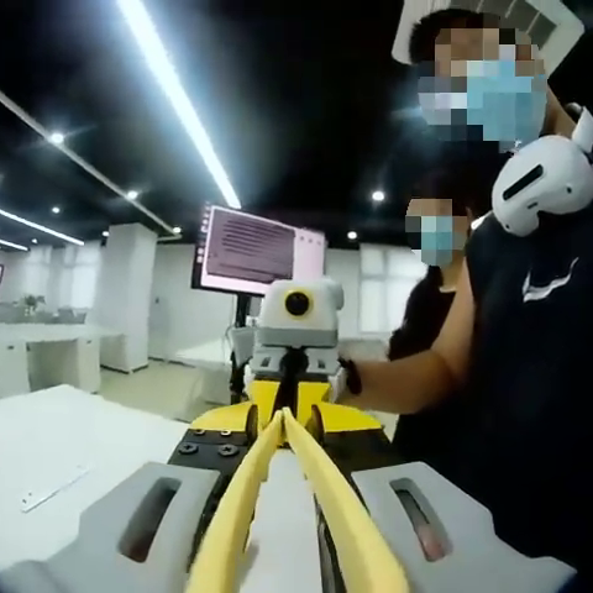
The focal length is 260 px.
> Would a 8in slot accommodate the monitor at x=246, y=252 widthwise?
Nope
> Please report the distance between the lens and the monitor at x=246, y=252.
About 1.015m.
